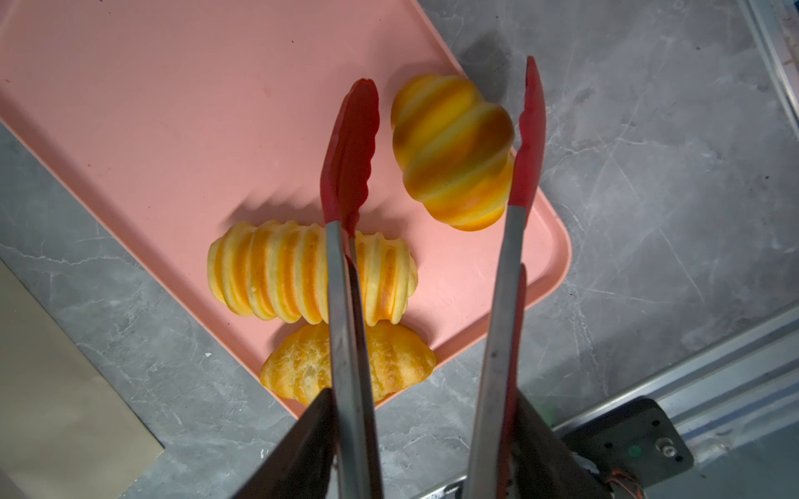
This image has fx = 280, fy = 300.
<question>Forward gap along the gripper's axis between gripper tips and the pink tray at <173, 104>? (Unit: mm)</question>
<answer>156 mm</answer>
<question>Would the hand remain short of the ridged yellow loaf at <453, 132> following a 200 mm forward move along its axis?</question>
<answer>nope</answer>
<question>how far should the hand go to the side and up or down to be in front of the pink tray
(Unit: mm)</question>
<answer>171 mm left / 79 mm up</answer>
<question>Which way and how far, horizontally and vertically, to line the fingers up with the ridged yellow loaf at <453, 132>? (Unit: mm)</question>
<answer>19 mm right / 70 mm up</answer>
